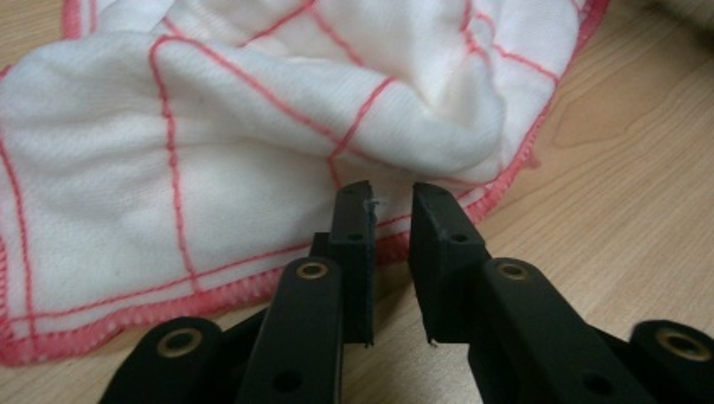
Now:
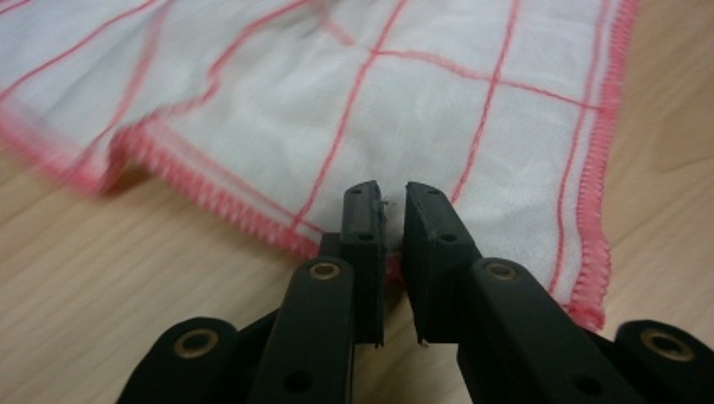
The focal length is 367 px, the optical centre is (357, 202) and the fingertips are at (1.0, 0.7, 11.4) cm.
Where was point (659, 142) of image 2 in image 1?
[559, 123]
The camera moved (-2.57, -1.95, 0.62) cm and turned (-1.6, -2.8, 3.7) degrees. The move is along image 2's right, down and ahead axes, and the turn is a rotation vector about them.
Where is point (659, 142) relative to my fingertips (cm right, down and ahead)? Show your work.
In image 1: (559, 123)
Lens distortion: small
With the camera's turn undone = (559, 123) rotated by (1.6, 2.8, -3.7) degrees = (578, 96)
Shift in x = 578 - 659 = -81 px
Pixels from centre = 578 - 357 = 221 px
Depth = (focal length × move right - pixels from centre × move ahead) / shift = (367 × (-2.57) - 221 × 0.62) / (-81) = (-943.19 - 137.02) / (-81) = -1080.21 / (-81) = 13.3 cm
Right of the camera ≈ 11.1 cm
Down from the camera ≈ -2.2 cm
Offset = (right, down, depth) - fingertips = (11.1, -2.2, 13.3) - (1.0, 0.7, 11.4) = (10.1, -2.9, 1.9) cm
Between the fingers? no
